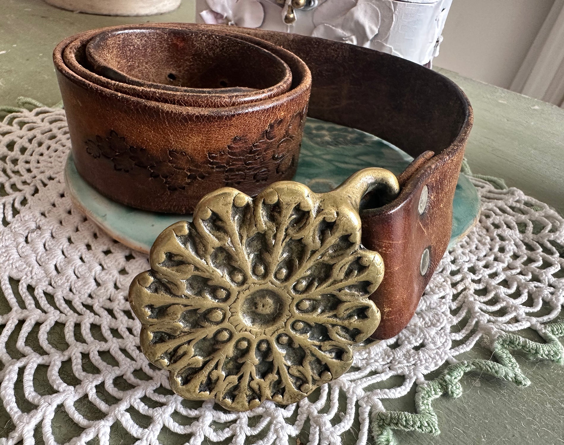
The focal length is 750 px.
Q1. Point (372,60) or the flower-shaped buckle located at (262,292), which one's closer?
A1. Should be the flower-shaped buckle located at (262,292).

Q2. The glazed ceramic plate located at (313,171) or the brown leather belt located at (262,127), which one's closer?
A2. Should be the brown leather belt.

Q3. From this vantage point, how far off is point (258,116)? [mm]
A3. Approximately 266 mm.

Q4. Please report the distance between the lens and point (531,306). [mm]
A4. The camera is 272 mm from point (531,306).

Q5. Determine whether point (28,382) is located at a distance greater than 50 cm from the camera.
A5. No.

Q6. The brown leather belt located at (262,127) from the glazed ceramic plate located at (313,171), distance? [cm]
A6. It's about 6.1 cm.

